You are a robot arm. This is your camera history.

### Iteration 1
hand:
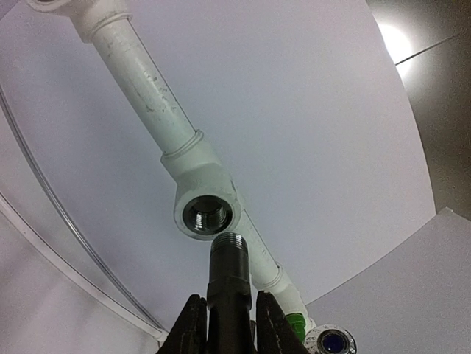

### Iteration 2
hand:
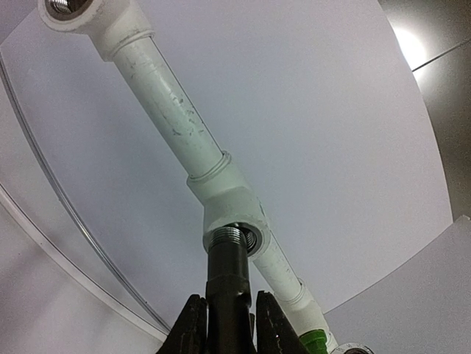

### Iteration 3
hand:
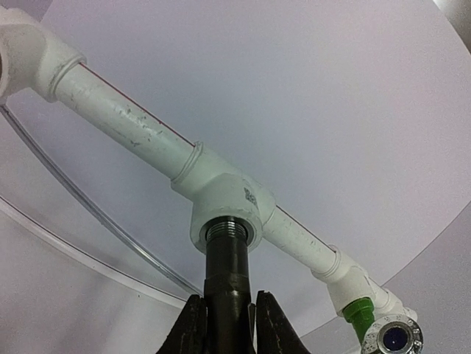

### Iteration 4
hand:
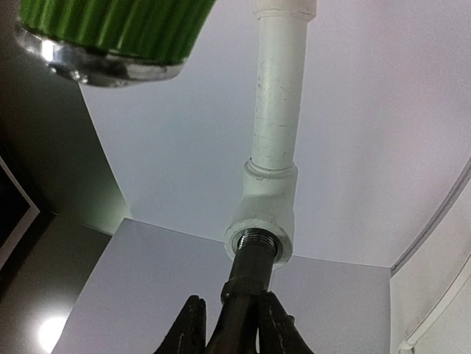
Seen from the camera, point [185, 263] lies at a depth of 78 cm.
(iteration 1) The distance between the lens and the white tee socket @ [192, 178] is 15 cm.
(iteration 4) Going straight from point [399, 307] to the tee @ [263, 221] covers 70 cm.
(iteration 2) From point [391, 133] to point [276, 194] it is 34 cm.
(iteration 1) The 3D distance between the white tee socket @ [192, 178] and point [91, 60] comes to 50 cm.
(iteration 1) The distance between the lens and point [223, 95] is 52 cm.
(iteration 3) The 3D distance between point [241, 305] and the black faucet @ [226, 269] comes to 2 cm.
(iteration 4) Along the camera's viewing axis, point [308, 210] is 61 cm out.
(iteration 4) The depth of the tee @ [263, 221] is 12 cm.
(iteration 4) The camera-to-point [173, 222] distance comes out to 83 cm.
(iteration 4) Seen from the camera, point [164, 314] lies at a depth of 65 cm.
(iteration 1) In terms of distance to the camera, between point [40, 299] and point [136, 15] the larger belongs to point [136, 15].
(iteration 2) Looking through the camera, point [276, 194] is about 56 cm away.
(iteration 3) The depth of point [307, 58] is 44 cm.
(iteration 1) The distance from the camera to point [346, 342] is 13 cm.
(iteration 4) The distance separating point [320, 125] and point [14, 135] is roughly 124 cm.
